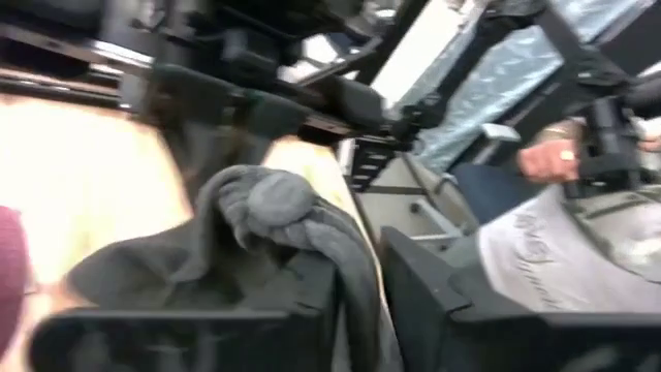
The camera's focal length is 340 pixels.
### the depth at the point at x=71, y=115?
0.520 m

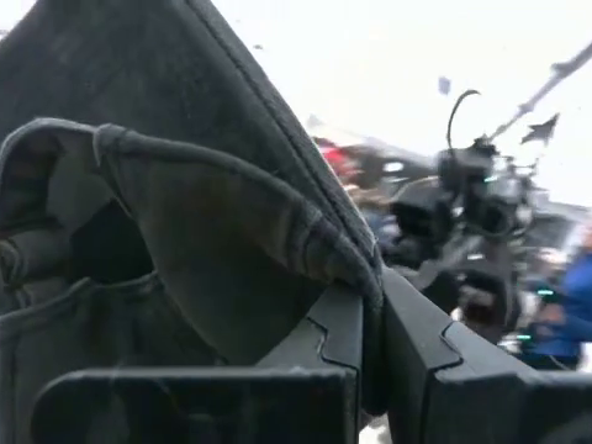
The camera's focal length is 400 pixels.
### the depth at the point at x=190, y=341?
0.136 m

